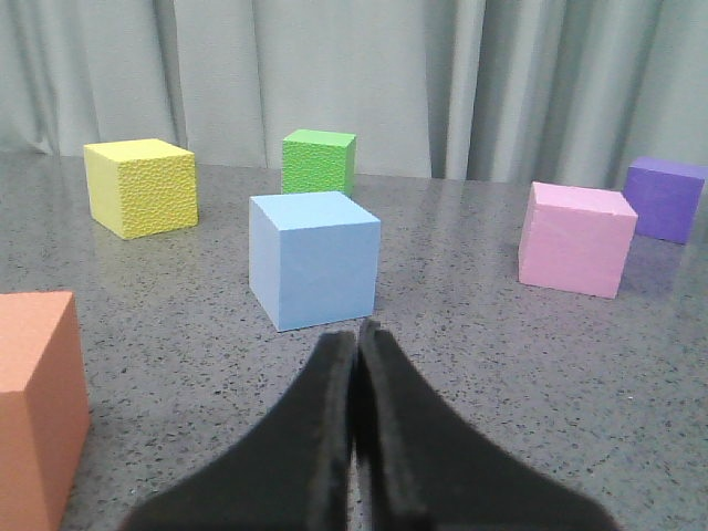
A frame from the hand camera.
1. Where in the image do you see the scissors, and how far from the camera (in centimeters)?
I don't see any scissors in this image.
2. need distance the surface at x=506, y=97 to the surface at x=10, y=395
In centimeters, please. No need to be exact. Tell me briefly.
59 cm or so.
